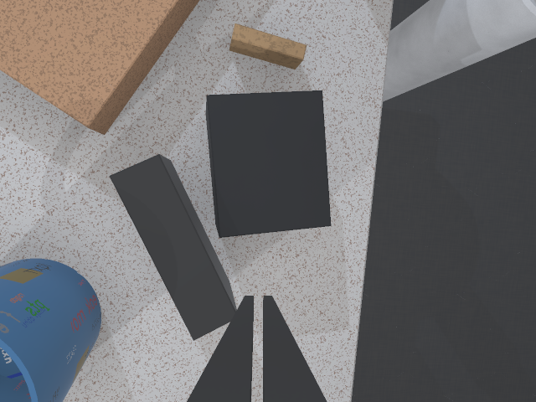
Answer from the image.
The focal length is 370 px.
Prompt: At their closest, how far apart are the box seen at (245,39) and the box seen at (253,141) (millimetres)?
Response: 31

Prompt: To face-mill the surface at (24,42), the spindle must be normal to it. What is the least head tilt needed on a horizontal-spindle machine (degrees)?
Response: 90

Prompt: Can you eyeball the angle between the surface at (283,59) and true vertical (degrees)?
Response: 0

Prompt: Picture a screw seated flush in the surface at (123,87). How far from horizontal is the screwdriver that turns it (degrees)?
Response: 0

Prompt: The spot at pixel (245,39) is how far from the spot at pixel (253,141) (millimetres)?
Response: 85

